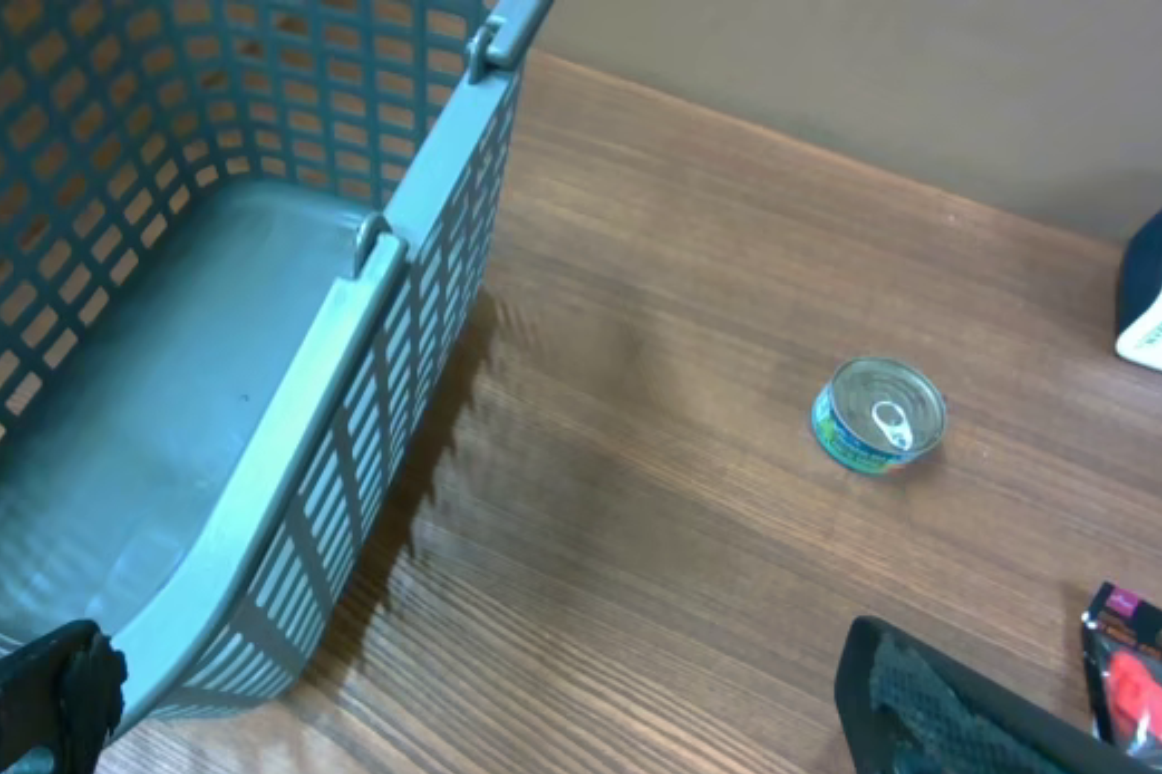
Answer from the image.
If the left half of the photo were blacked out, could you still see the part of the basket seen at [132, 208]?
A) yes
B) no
B)
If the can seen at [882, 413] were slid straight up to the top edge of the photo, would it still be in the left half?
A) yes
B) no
B)
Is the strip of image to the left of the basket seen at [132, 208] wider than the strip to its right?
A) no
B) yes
A)
